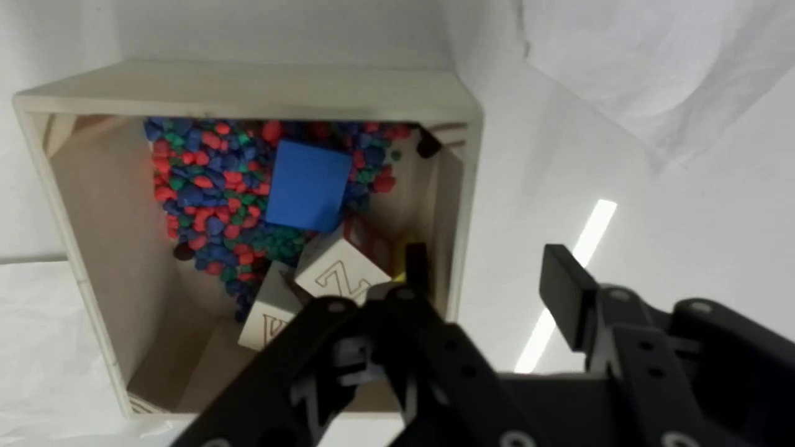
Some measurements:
**Hey, how wide's the blue block at (310, 166)?**
I'd say 2.9 cm.

**Find the distance between the blue block at (310, 166) and the camera.**
I'd estimate 17.9 cm.

